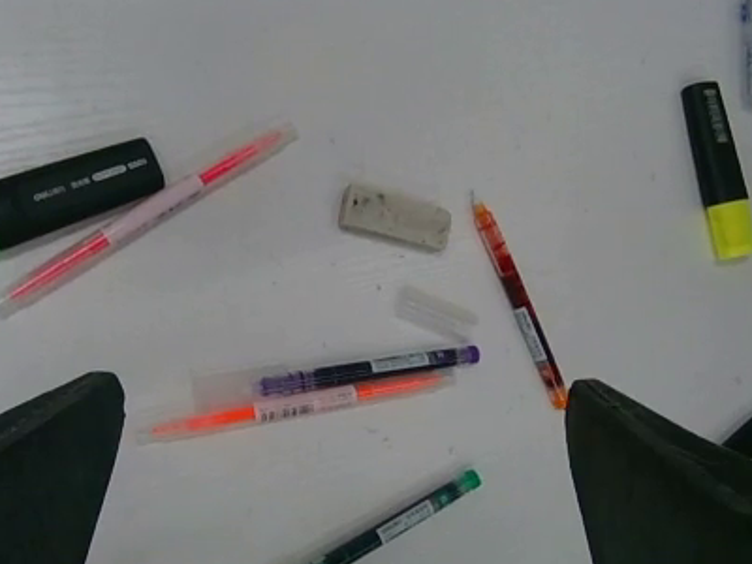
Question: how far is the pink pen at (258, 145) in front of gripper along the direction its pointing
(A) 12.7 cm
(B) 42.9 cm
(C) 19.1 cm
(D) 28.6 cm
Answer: C

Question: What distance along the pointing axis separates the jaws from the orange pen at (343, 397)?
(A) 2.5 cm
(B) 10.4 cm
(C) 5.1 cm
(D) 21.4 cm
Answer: B

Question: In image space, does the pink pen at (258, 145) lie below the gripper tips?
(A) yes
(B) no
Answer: B

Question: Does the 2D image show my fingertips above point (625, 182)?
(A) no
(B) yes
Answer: A

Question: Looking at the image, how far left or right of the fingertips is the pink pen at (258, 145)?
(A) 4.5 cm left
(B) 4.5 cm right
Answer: A

